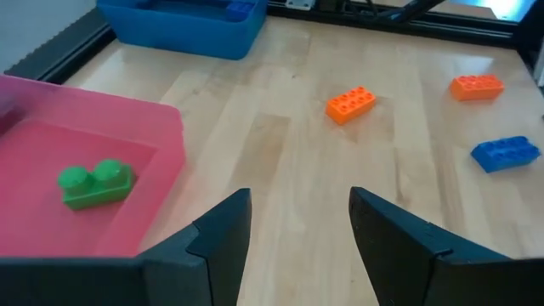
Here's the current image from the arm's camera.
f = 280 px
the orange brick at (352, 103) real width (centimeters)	3.4
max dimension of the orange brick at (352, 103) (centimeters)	6.9
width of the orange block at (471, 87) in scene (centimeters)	3.6
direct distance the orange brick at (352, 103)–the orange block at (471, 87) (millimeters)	190
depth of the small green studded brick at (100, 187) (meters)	0.282
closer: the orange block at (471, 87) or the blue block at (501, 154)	blue block
